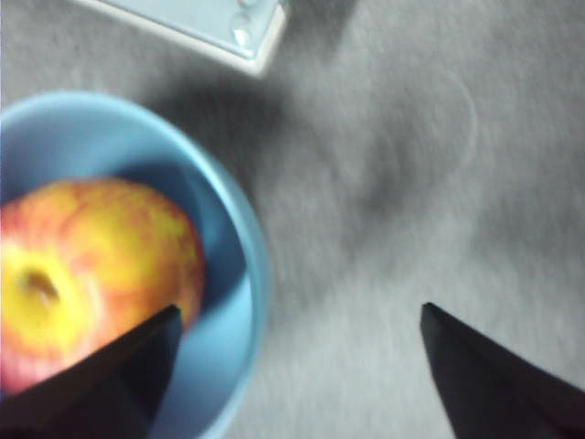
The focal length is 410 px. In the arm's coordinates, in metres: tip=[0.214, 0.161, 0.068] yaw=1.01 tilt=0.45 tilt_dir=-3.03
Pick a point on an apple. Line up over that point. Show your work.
Apple: pixel (101, 251)
Spot straight below the gripper: (333, 289)
Gap right in the image ~ -0.057 m
Gap up in the image ~ 0.018 m
Image right, in the arm's axes = (cos(yaw), sin(yaw)) = (cos(1.01), sin(1.01)) = (0.532, 0.847)
Image up, in the arm's axes = (-sin(yaw), cos(yaw)) = (-0.847, 0.532)
Move = gap right * image right + gap up * image up = -0.057 * (0.532, 0.847) + 0.018 * (-0.847, 0.532) = (-0.046, -0.039) m
Goal = tip + move = (0.214, 0.161) + (-0.046, -0.039) = (0.168, 0.122) m
Length of the move = sqrt((-0.046)**2 + (-0.039)**2) = 0.060 m
Lined up to begin with (within 0.02 m)? 0.060 >= 0.02, so no
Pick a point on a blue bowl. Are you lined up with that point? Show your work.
Blue bowl: pixel (61, 134)
Spot straight below the gripper: (333, 289)
Gap right in the image ~ -0.089 m
Gap up in the image ~ 0.057 m
Image right, in the arm's axes = (cos(yaw), sin(yaw)) = (cos(1.01), sin(1.01)) = (0.532, 0.847)
Image up, in the arm's axes = (-sin(yaw), cos(yaw)) = (-0.847, 0.532)
Move = gap right * image right + gap up * image up = -0.089 * (0.532, 0.847) + 0.057 * (-0.847, 0.532) = (-0.096, -0.045) m
Goal = tip + move = (0.214, 0.161) + (-0.096, -0.045) = (0.118, 0.116) m
Length of the move = sqrt((-0.096)**2 + (-0.045)**2) = 0.106 m
Lined up (within 0.02 m)? 0.106 >= 0.02, so no
